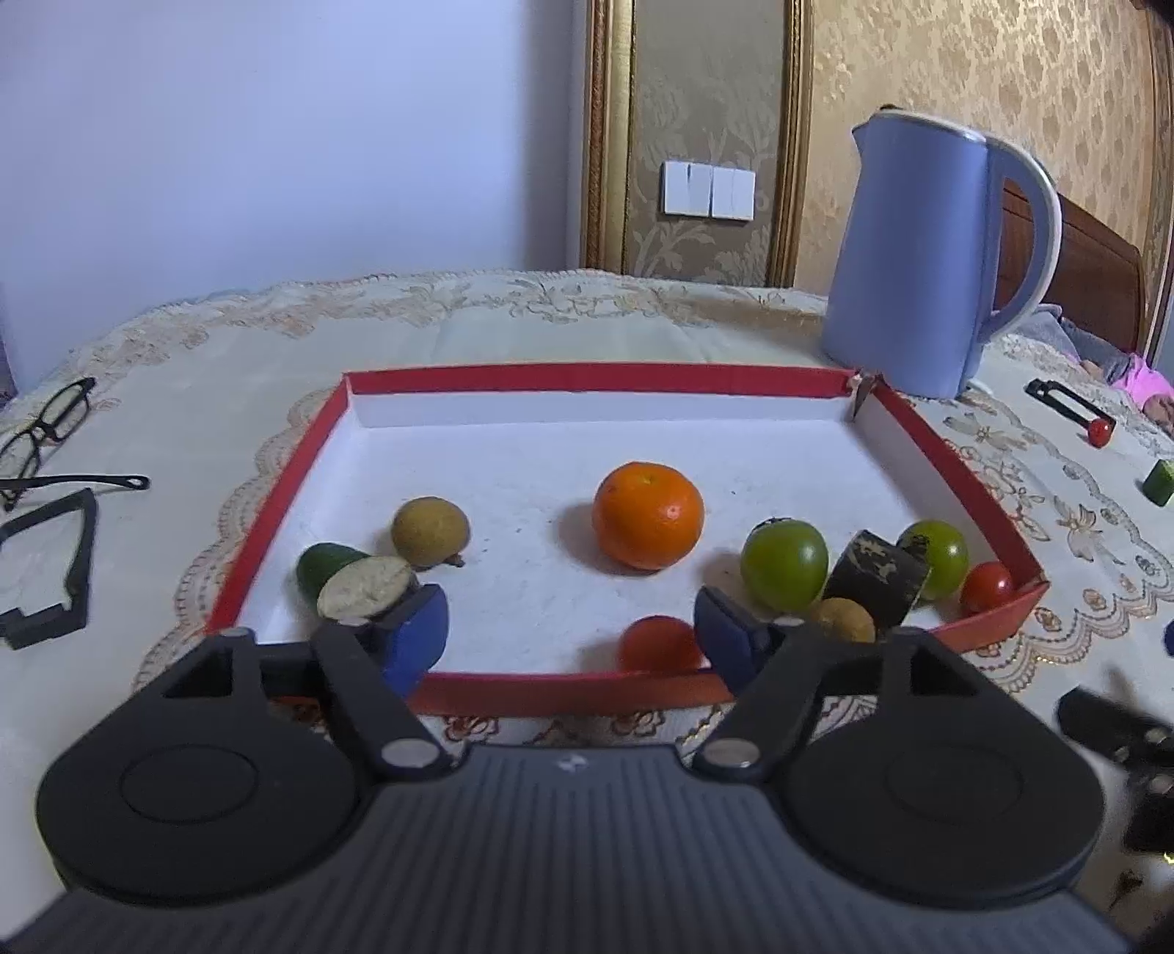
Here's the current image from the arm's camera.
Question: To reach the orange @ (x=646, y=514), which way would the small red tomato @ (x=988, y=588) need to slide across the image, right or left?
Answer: Left.

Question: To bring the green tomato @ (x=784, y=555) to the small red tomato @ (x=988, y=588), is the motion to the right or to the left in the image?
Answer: Right.

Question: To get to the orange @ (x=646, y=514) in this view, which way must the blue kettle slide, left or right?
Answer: Left.

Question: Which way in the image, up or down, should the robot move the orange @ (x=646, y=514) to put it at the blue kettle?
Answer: Up.

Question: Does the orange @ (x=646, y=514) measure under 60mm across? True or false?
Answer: True.

